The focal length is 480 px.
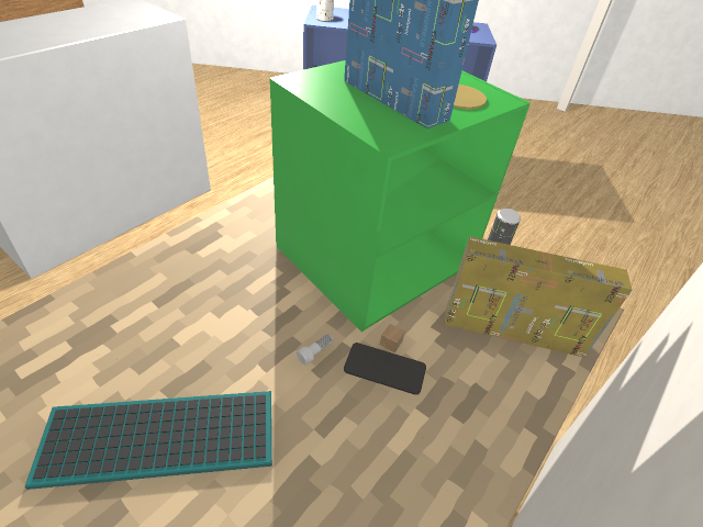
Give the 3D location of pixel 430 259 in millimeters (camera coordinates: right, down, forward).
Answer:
(187, -9, 1137)

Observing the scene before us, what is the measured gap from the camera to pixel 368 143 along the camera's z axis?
719 millimetres

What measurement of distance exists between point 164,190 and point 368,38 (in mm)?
1540

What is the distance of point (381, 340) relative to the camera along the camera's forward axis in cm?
94.1

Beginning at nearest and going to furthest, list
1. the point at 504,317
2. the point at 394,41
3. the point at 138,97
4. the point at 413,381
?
the point at 394,41 → the point at 413,381 → the point at 504,317 → the point at 138,97

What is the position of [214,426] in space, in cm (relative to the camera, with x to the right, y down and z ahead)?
(-22.5, 26.8, 78.4)

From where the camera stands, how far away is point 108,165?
1811 millimetres

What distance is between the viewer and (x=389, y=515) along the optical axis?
722 mm

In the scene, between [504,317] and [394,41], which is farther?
[504,317]

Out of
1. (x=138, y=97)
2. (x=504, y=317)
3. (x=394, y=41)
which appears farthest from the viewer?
(x=138, y=97)

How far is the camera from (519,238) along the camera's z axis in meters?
2.211

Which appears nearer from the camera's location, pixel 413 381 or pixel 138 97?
pixel 413 381

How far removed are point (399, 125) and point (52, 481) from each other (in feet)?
2.479

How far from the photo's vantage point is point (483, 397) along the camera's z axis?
0.883 m

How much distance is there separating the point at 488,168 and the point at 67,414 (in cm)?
89.9

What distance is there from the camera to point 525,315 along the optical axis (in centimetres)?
93.2

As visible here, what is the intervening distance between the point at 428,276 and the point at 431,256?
0.070 metres

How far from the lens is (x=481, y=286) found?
90.9cm

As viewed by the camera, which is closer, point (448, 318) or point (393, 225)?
point (393, 225)

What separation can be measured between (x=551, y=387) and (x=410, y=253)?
428 mm

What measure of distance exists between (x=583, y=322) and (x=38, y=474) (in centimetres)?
94.9

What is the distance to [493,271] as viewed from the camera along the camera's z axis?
87.9 cm

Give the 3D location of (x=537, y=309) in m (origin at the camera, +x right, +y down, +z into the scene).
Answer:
(0.357, 0.087, 0.913)
